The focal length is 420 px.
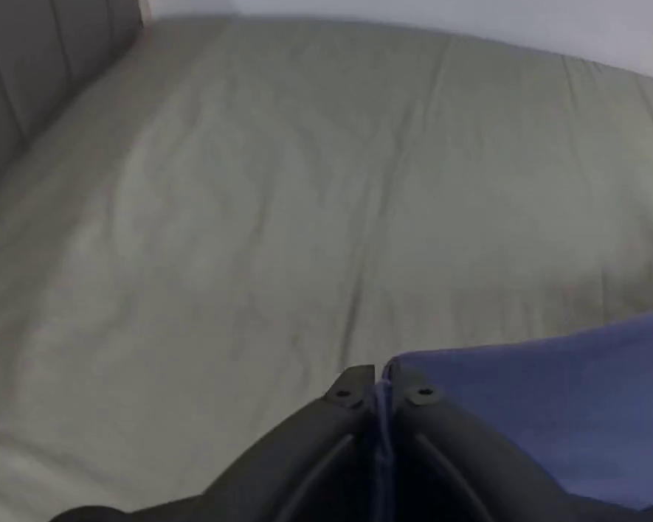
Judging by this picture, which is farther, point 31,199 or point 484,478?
point 31,199

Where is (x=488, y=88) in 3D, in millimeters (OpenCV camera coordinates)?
(293, -311, 676)

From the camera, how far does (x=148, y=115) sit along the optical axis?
1.985ft

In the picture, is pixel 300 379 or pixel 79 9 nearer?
pixel 300 379

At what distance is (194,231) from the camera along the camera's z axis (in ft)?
1.53

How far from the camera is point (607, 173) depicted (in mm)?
544

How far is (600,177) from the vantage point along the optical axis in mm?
536

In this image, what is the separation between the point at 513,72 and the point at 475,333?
1.962 ft

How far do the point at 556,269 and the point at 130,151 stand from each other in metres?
0.58

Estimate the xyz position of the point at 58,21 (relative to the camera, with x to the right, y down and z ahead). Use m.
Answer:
(-0.482, -0.387, 0.556)

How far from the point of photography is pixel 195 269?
1.434 ft

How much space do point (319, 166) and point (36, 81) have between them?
1.659 feet

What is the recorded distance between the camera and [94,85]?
671 mm

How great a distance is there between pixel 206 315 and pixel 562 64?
2.937 feet

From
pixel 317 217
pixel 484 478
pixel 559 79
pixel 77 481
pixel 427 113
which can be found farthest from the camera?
pixel 559 79

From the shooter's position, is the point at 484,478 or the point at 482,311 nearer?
the point at 484,478

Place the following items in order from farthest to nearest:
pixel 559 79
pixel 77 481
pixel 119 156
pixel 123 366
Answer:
pixel 559 79 > pixel 119 156 > pixel 123 366 > pixel 77 481

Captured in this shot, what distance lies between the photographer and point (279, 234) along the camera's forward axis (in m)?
0.47

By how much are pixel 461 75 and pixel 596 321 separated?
0.52m

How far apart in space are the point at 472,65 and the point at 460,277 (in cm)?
51.6

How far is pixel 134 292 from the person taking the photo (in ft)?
1.37

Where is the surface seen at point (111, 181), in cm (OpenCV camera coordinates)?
(-29.1, -9.7, 51.5)

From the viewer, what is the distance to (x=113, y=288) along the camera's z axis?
41.9 cm
